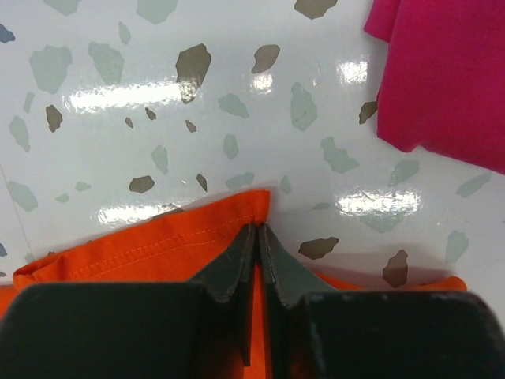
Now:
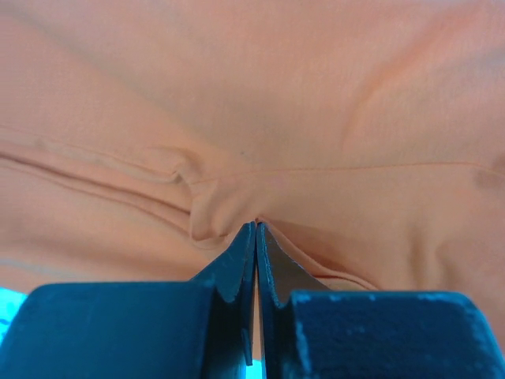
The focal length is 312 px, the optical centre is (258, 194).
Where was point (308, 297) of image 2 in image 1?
on the gripper
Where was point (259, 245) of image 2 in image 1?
on the gripper
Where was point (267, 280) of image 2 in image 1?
on the gripper
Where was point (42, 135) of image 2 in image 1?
out of view
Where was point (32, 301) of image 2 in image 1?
on the gripper
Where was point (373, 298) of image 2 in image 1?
on the gripper
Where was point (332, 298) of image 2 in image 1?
on the gripper
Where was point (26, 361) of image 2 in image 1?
on the gripper
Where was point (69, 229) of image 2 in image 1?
out of view
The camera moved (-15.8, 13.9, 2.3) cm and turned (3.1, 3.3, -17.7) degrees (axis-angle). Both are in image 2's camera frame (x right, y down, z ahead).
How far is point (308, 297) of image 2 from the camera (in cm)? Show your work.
Same point in image 1: it moves with the camera, so can't triangulate
Estimated depth ≈ 3.3 cm
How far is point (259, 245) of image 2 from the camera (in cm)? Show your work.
Same point in image 1: it moves with the camera, so can't triangulate
Estimated depth ≈ 11.4 cm
